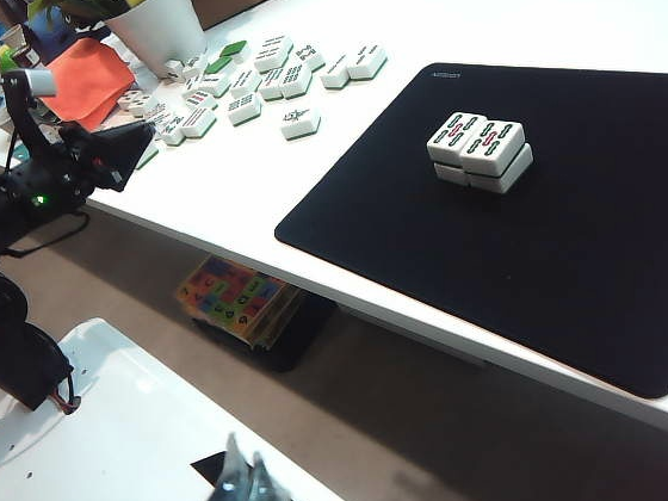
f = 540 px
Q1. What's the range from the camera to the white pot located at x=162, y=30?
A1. 92.9cm

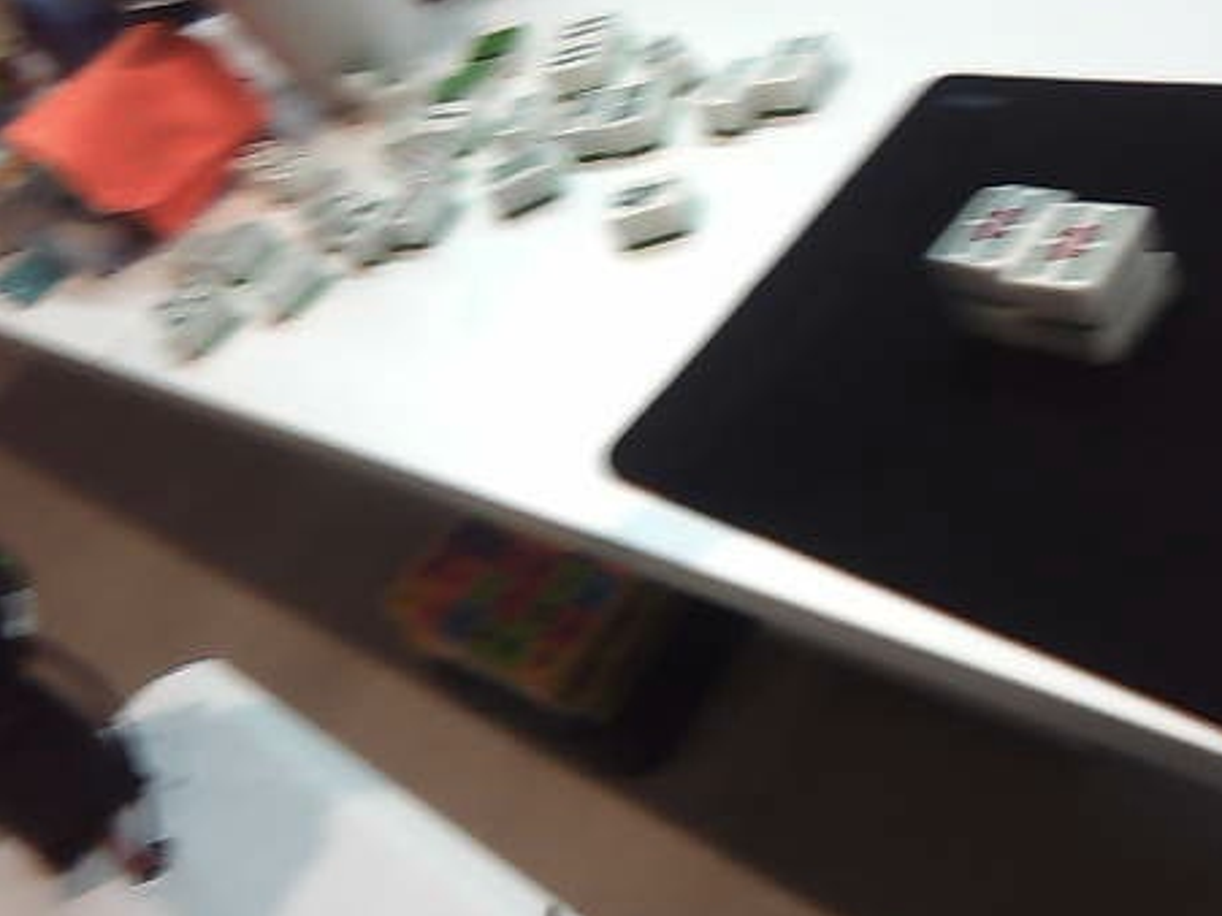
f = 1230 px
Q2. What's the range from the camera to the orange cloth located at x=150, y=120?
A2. 94.4cm

